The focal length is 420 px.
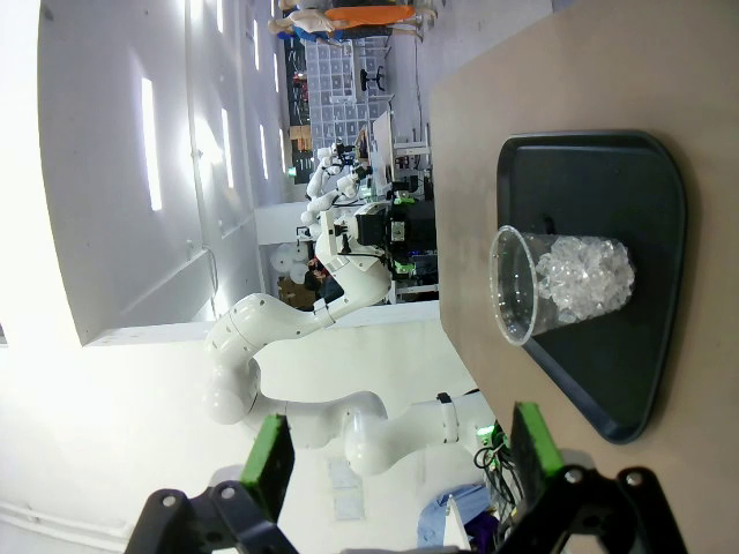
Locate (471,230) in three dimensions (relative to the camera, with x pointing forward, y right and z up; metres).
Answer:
(0.719, 0.182, 0.108)

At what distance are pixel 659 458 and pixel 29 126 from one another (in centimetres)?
245.6

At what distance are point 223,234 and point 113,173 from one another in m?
2.141

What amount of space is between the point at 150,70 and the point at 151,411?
249.5 centimetres

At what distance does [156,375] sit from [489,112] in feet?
6.213

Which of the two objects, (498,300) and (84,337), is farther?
(84,337)

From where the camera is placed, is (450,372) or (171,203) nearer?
(450,372)

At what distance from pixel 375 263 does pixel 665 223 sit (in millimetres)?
537

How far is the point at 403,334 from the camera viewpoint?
6.301ft

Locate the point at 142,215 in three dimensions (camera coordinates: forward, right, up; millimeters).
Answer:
(2592, -1609, 535)

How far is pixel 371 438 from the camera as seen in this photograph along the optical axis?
0.833 meters

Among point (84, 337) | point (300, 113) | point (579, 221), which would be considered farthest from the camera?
point (300, 113)

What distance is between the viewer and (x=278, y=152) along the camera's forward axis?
676.3 centimetres

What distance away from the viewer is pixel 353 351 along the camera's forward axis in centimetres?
191.4

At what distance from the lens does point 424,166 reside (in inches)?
166.32

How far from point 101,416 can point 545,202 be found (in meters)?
2.303

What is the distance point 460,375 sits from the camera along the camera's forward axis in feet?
6.598

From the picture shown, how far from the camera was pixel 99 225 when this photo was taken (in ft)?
6.740

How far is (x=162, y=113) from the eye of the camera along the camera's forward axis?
284.9 centimetres

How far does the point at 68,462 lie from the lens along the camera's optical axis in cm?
187.3

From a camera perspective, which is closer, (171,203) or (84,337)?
(84,337)

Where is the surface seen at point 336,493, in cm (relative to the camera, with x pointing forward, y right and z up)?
(224.0, -19.7, -119.9)

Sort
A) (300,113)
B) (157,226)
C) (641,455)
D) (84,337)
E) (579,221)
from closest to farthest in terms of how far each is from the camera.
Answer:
(641,455) < (579,221) < (84,337) < (157,226) < (300,113)
